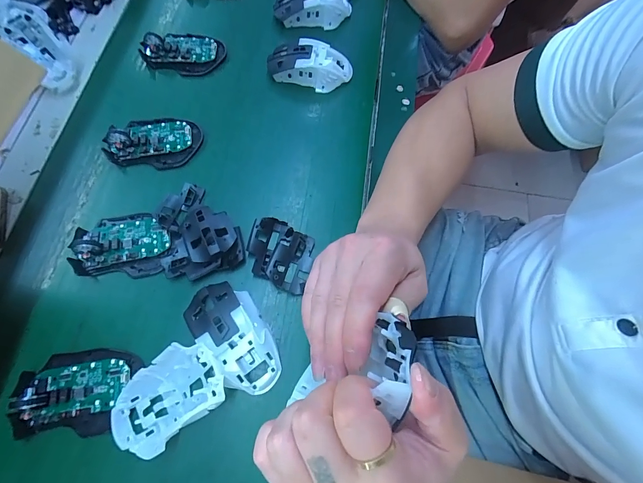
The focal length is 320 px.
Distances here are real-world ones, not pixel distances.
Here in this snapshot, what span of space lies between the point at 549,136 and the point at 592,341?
18.1 cm

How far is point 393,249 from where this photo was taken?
234mm

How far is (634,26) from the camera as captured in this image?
21.7 cm

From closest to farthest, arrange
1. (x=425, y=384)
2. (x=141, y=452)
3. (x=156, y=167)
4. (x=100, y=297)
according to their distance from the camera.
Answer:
(x=425, y=384) < (x=141, y=452) < (x=100, y=297) < (x=156, y=167)

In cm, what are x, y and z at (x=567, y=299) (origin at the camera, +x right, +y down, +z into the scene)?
(20.5, 4.8, 28.5)

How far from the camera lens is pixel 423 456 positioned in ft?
0.590

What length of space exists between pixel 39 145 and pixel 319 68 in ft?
1.223

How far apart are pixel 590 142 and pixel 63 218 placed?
54.7 centimetres

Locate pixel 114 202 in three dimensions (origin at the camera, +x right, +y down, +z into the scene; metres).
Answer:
(-0.249, -0.047, 0.375)

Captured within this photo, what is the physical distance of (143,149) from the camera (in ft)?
1.267

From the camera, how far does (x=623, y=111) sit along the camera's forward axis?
0.233 m

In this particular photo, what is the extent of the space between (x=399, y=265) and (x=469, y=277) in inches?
9.30

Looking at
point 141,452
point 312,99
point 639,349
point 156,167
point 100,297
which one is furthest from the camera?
point 312,99

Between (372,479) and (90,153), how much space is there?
45.7 centimetres

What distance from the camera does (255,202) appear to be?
1.260 ft

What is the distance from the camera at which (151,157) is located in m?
0.393

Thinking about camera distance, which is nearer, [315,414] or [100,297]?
[315,414]

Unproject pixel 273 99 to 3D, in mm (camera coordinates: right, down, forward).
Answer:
(-66, -192, 431)

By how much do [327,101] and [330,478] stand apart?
0.416 meters

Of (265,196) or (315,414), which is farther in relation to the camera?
(265,196)

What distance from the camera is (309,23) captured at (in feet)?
1.554

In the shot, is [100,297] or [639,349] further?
[100,297]

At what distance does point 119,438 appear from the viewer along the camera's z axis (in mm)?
288
